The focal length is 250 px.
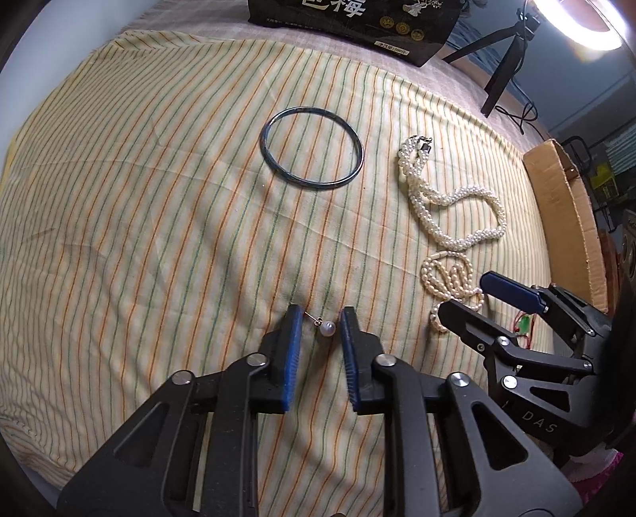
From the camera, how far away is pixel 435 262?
153 mm

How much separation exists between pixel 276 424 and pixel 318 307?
7.0 centimetres

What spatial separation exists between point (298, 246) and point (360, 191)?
5.5 cm

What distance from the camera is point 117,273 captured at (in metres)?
0.10

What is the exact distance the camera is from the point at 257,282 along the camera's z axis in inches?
4.76

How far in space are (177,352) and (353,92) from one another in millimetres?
224

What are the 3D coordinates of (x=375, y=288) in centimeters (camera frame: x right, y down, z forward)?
(3.3, 2.1, 13.8)

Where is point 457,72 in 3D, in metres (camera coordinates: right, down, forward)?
(0.228, -0.291, 0.273)

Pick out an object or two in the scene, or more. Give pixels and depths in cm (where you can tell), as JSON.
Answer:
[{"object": "dark bangle", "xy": [311, 148]}, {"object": "ring light", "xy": [578, 28]}, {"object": "pearl earring", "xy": [326, 328], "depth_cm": 12.4}, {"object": "striped cloth", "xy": [159, 199], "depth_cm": 11.5}]

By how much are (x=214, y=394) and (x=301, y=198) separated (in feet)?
0.36

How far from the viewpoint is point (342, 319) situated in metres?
0.11

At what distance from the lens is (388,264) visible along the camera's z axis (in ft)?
0.47

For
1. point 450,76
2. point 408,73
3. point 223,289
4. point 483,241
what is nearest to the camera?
point 223,289

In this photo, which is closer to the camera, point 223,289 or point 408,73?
point 223,289

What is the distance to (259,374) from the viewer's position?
0.07 meters

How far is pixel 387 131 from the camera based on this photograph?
17.4cm

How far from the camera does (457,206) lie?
0.17 metres

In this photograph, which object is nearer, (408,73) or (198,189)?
(198,189)
